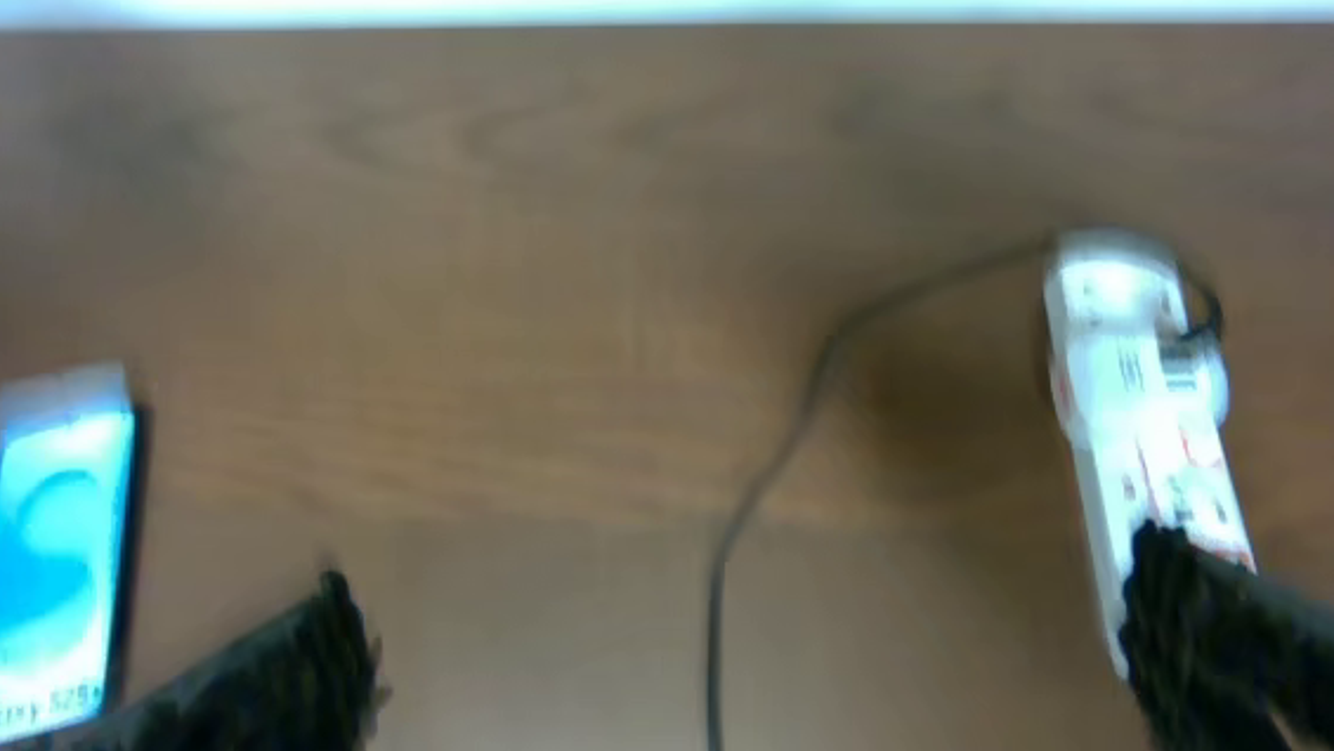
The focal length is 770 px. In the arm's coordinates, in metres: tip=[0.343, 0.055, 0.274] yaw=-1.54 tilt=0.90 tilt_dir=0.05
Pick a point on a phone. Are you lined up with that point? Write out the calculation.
Phone: pixel (50, 579)
Where the gripper would land if lowered straight down: (732, 698)
Error right in the picture: about -0.336 m
Error up in the picture: about 0.048 m
Picture right, in the arm's axes = (cos(yaw), sin(yaw)) = (cos(-1.54), sin(-1.54)) = (0.031, -1.000)
Picture up, in the arm's axes = (-sin(yaw), cos(yaw)) = (1.000, 0.031)
Move = error right * picture right + error up * picture up = -0.336 * (0.031, -1.000) + 0.048 * (1.000, 0.031) = (0.038, 0.337) m
Target = tip + move = (0.343, 0.055) + (0.038, 0.337) = (0.381, 0.392) m
Length of the move = sqrt(0.038^2 + 0.337^2) = 0.339 m
Lined up (within 0.02 m)? 0.339 >= 0.02, so no
